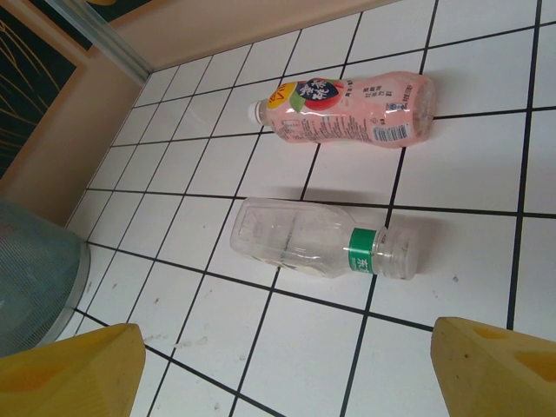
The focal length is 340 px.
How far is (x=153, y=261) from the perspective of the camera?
46.4 cm

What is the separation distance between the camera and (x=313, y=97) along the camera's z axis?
0.35m

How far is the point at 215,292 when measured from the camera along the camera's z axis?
38.2 cm

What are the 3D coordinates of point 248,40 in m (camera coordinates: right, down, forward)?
(-0.052, -0.312, 0.619)

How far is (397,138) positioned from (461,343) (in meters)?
0.26

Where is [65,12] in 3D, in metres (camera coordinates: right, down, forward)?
(-0.429, -0.403, 0.687)

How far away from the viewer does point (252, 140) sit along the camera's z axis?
0.47 m

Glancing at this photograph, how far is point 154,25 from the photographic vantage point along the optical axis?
0.69 meters

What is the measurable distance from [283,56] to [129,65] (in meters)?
0.46

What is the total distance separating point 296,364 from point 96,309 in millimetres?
328

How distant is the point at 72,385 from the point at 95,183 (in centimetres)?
68.7

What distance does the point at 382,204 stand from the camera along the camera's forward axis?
1.065 ft

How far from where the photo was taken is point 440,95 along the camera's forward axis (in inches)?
13.61

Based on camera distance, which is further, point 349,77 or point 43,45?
point 43,45

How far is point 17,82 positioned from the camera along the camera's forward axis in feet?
2.11

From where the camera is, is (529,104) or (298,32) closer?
(529,104)

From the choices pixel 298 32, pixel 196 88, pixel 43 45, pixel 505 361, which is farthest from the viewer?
pixel 43 45

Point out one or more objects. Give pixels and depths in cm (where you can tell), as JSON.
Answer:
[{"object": "pink-labelled bottle", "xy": [347, 108], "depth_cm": 32.9}, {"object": "green band", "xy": [361, 250]}]
